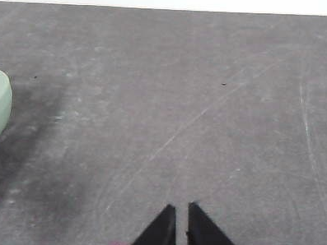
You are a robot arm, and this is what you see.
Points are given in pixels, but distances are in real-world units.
line length the spot at <297, 238> to the spot at <104, 224>: 0.138 m
the spot at <108, 131> vs the spot at <297, 238> nearer: The spot at <297, 238>
the spot at <104, 224> range from camera: 0.266 m
the spot at <301, 190> depth (from camera): 0.299 m
